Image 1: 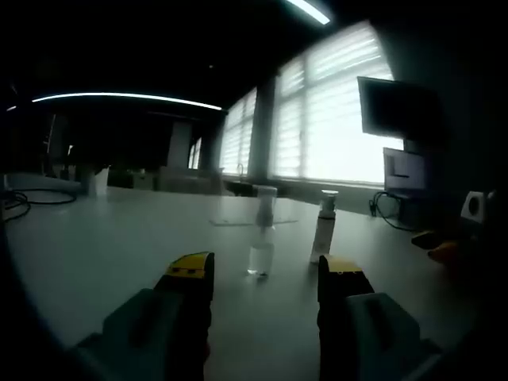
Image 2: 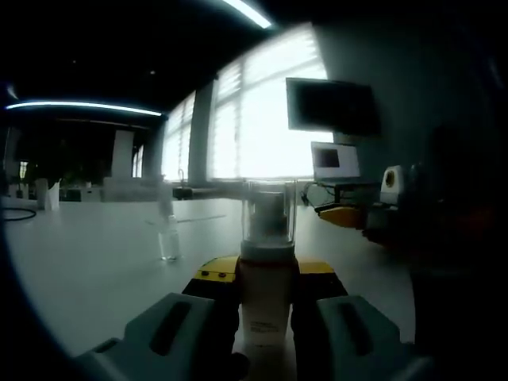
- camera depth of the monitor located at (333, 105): 0.91 m.
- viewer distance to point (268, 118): 1.71 m.
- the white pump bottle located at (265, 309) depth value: 0.08 m.
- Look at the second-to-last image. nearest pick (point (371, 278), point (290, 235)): Point (371, 278).
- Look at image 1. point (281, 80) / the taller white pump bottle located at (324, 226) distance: 2.67 m.
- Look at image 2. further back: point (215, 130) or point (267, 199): Point (215, 130).
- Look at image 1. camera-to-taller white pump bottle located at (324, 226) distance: 0.24 m.
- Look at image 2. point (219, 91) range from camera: 2.32 m.
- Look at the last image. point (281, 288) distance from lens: 0.08 m.
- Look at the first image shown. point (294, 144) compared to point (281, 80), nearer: Point (294, 144).
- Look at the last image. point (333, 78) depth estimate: 1.12 m.
